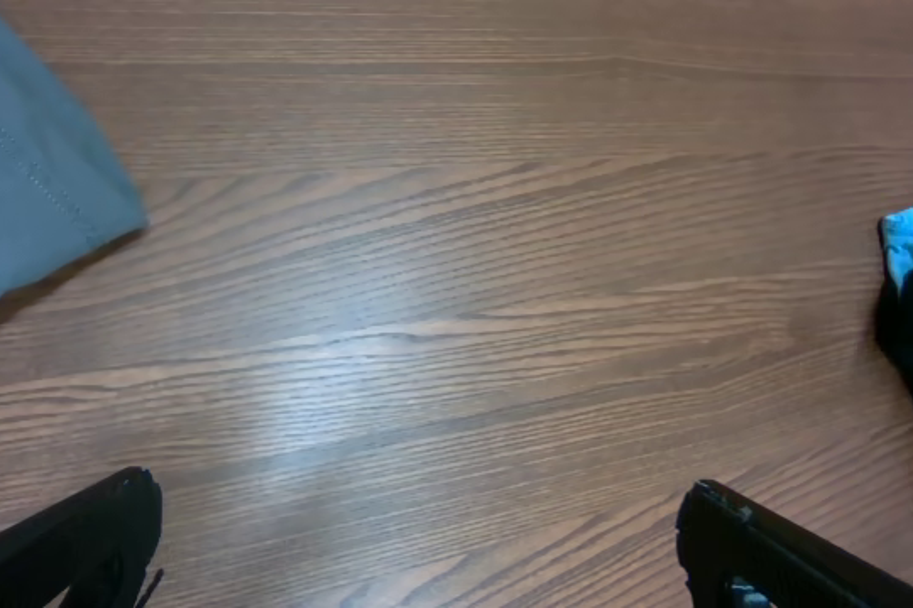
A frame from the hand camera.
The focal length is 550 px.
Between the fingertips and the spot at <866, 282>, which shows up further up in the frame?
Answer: the spot at <866, 282>
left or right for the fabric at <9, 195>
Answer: left
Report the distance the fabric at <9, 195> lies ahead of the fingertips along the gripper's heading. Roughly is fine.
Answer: 21 cm
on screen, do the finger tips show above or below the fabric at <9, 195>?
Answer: below
